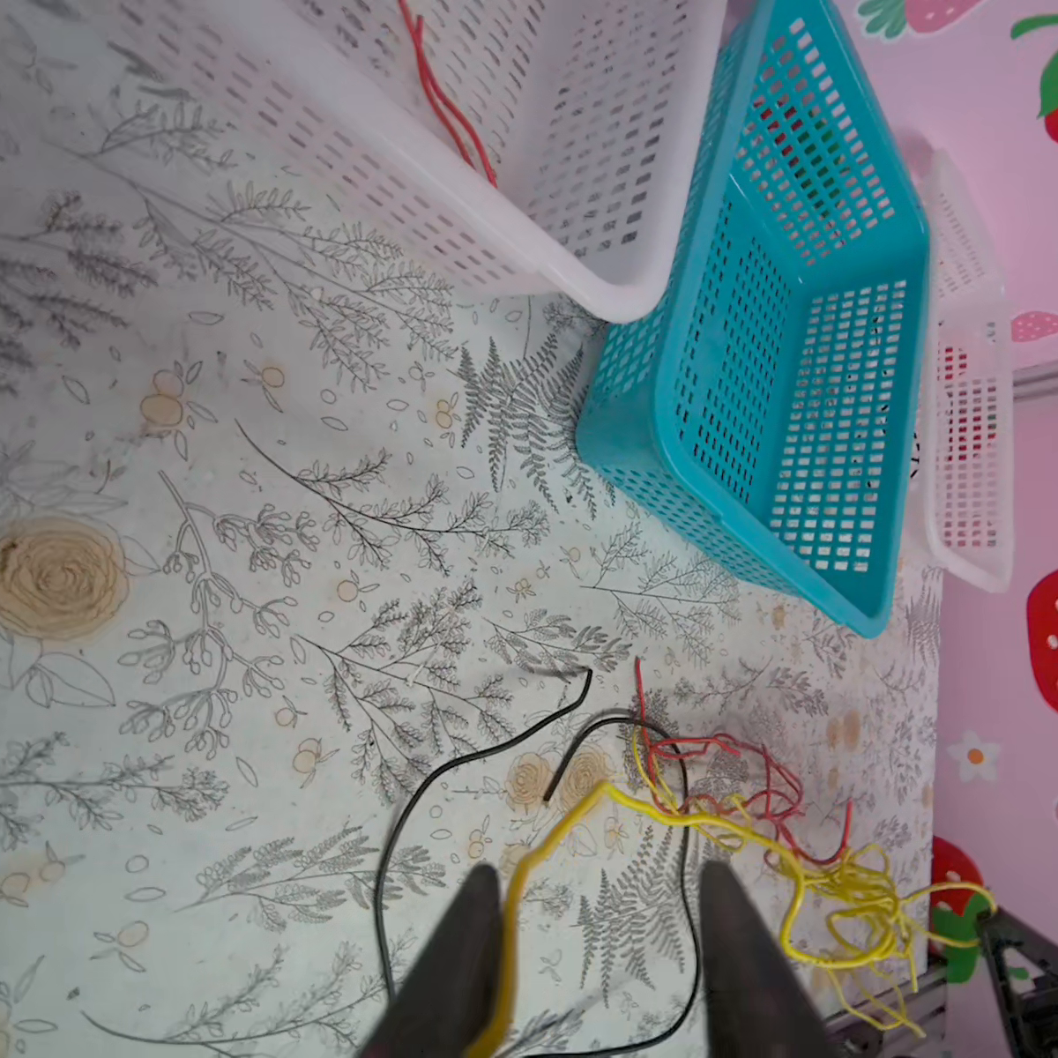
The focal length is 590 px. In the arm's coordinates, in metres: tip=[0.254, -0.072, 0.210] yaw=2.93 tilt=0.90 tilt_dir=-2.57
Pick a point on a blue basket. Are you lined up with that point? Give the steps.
Blue basket: at (748, 416)
Spot straight below the gripper: (599, 898)
Error right in the image: about 0.342 m
Error up in the image: about 0.206 m
Image right, in the arm's axes = (cos(yaw), sin(yaw)) = (cos(2.93), sin(2.93)) = (-0.978, 0.210)
Image up, in the arm's axes = (-sin(yaw), cos(yaw)) = (-0.210, -0.978)
Move = error right * image right + error up * image up = 0.342 * (-0.978, 0.210) + 0.206 * (-0.210, -0.978) = (-0.378, -0.130) m
New position = tip + move = (0.254, -0.072) + (-0.378, -0.130) = (-0.124, -0.202) m
Length of the move = sqrt((-0.378)^2 + (-0.130)^2) = 0.400 m
Lined up (within 0.02 m)? 0.400 >= 0.02, so no
